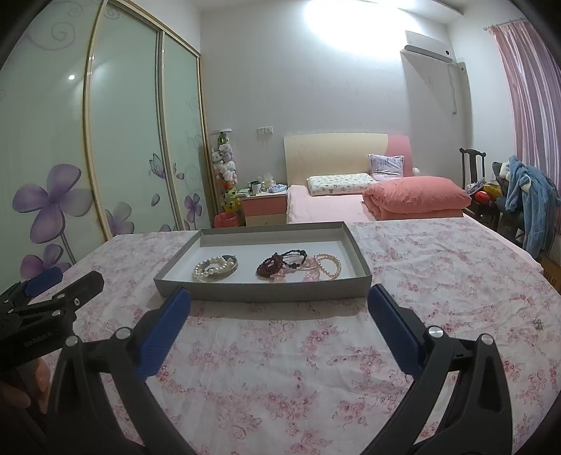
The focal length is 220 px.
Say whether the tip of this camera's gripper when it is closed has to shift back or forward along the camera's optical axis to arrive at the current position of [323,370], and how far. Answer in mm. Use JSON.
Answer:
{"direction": "forward", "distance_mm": 45}

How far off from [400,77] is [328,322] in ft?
9.270

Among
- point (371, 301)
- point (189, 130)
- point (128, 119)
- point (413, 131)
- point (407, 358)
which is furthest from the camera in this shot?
point (413, 131)

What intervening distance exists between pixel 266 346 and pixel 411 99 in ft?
9.340

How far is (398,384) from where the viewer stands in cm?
13.9

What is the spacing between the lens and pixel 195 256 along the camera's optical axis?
42.7 cm

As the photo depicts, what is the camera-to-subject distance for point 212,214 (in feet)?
7.925

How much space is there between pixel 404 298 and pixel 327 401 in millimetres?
177

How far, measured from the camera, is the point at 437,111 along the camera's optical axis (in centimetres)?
187.5

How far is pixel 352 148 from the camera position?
211.3cm

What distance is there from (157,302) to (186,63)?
7.722ft

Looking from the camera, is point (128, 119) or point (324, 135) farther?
point (324, 135)

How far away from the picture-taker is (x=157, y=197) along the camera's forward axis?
55.30 inches

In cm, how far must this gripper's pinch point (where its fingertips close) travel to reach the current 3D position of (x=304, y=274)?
21.2

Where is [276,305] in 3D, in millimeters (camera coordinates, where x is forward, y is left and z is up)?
(276, 5, -104)

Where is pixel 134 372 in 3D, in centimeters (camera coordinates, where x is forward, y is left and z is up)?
(4.3, 4.5, -4.4)

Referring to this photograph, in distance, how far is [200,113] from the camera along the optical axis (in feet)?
6.722

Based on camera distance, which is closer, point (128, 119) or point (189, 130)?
point (128, 119)

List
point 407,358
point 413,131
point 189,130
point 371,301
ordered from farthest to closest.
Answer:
1. point 413,131
2. point 189,130
3. point 371,301
4. point 407,358

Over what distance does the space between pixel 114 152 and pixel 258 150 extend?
1566mm

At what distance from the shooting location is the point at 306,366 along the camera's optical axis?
18.3cm

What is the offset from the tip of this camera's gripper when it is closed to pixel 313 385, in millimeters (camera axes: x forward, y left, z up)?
(32, -30, -110)

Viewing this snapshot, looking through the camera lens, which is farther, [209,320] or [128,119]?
[128,119]

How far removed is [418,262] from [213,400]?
0.366m

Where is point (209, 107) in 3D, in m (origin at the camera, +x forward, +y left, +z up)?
(2.085, 0.805, 1.373)

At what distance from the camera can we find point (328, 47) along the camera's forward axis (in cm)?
175.2

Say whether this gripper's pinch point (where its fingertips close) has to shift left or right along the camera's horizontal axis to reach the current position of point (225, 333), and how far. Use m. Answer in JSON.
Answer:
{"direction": "left", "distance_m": 0.067}
